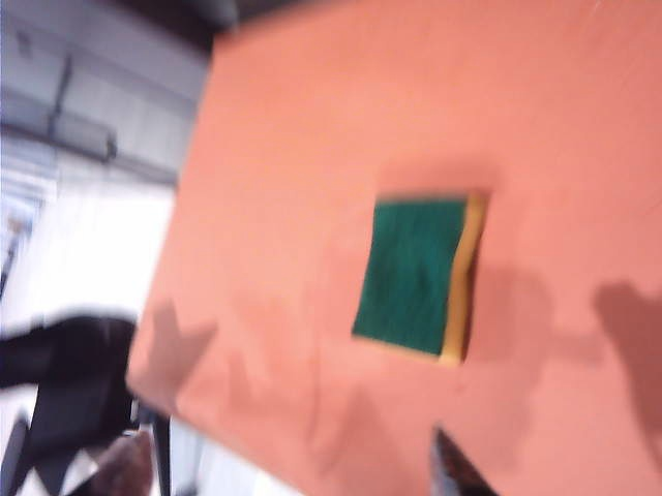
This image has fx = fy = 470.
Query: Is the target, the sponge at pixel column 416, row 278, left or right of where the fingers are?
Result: right
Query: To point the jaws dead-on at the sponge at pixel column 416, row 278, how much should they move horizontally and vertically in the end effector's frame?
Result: 5.6 cm right, then 9.3 cm down
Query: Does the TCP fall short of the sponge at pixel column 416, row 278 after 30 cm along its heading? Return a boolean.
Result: false
